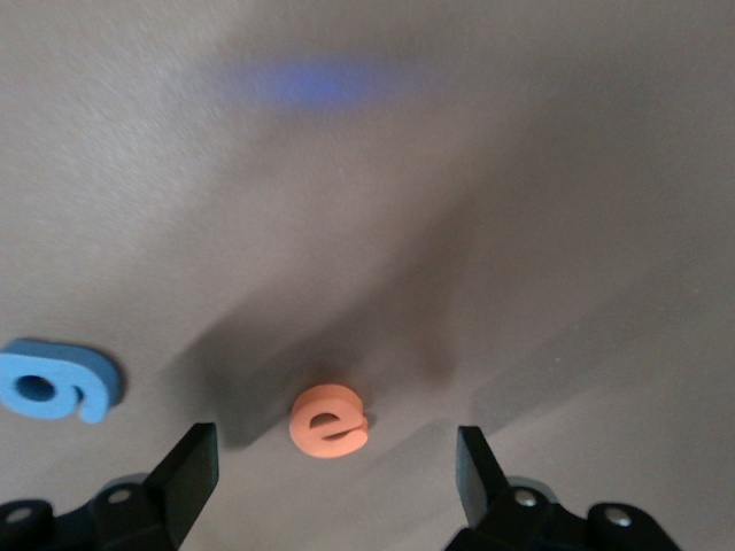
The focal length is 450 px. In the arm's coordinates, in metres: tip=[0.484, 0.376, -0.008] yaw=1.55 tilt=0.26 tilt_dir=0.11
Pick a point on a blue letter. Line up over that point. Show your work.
Blue letter: at (57, 395)
Going straight down, the gripper lands at: (341, 438)
Gap right in the picture ≈ -0.087 m
Gap up in the picture ≈ 0.032 m
Picture right, in the arm's axes = (cos(yaw), sin(yaw)) = (cos(1.55), sin(1.55)) = (0.021, 1.000)
Picture up, in the arm's axes = (-sin(yaw), cos(yaw)) = (-1.000, 0.021)
Move = gap right × picture right + gap up × picture up = -0.087 × (0.021, 1.000) + 0.032 × (-1.000, 0.021) = (-0.034, -0.086) m
New position = tip + move = (0.484, 0.376) + (-0.034, -0.086) = (0.450, 0.290) m
Length of the move = √((-0.034)² + (-0.086)²) = 0.092 m
Already lined up (within 0.02 m)? 0.092 ≥ 0.02, so no
